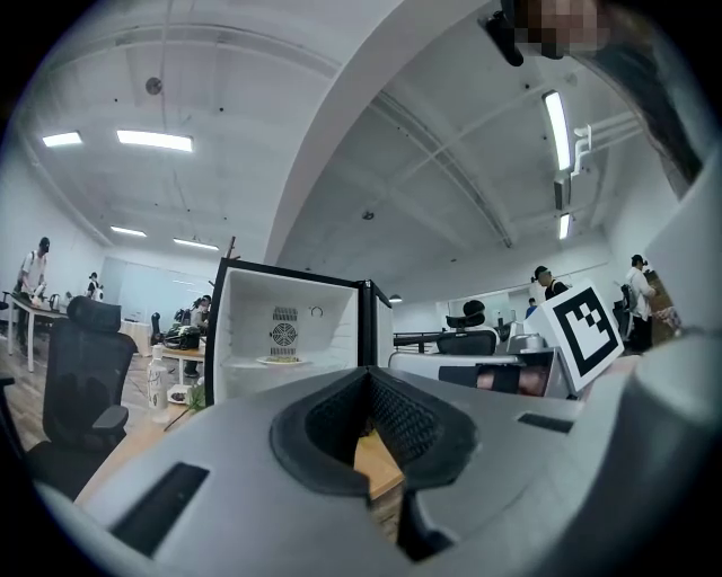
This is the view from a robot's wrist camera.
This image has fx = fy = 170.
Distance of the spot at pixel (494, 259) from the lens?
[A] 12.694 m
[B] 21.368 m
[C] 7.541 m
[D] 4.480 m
[D]
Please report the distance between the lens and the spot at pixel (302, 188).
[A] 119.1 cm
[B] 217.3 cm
[A]
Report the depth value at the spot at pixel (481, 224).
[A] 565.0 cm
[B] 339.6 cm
[B]
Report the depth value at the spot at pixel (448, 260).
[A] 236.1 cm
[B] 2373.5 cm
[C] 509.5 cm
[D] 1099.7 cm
[C]
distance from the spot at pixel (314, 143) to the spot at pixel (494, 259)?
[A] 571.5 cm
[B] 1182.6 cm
[A]
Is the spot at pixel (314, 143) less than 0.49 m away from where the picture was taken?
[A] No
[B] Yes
[A]
